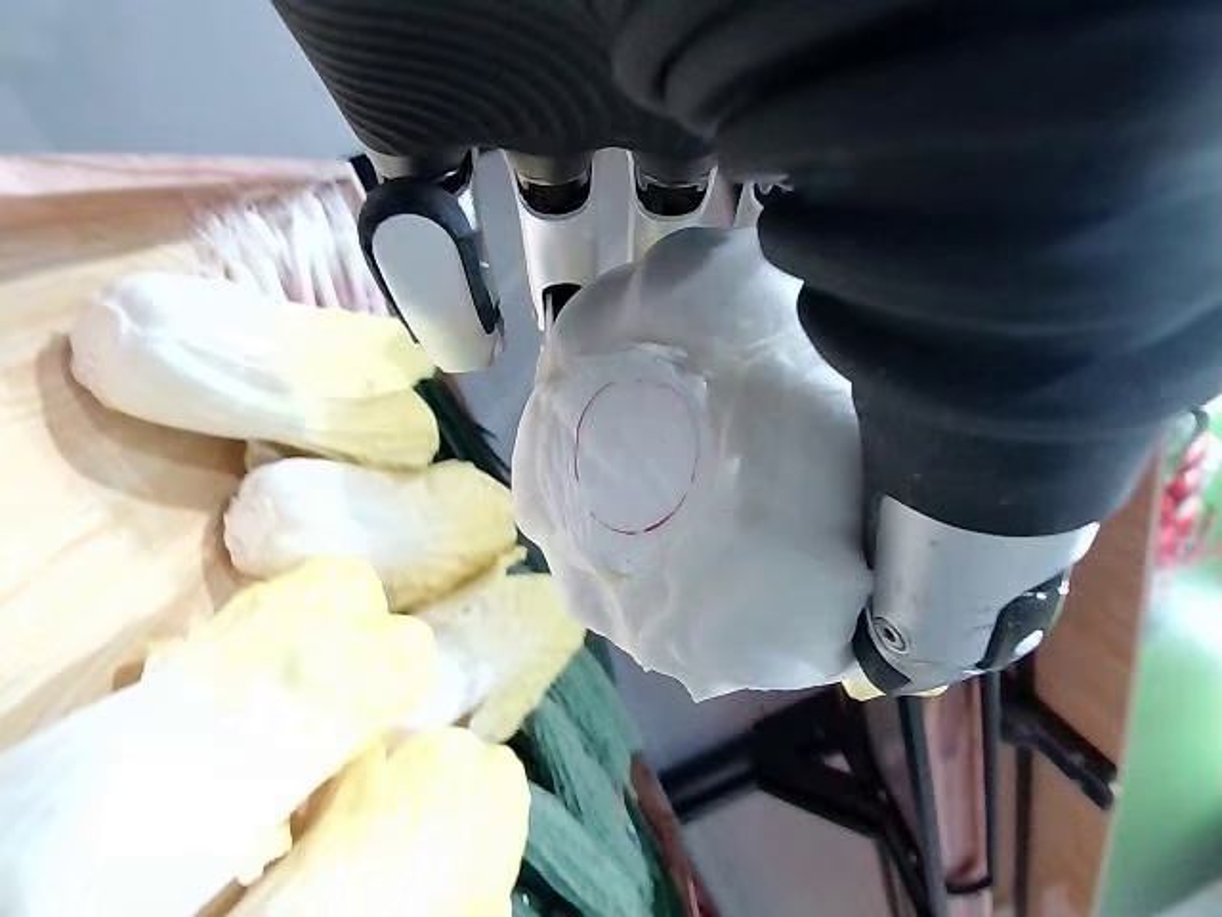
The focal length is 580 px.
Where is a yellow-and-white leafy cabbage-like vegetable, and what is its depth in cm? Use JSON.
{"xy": [201, 354], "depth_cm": 25.0}
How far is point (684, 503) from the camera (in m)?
0.097
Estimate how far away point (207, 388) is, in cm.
25.5
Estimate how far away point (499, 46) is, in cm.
6.6
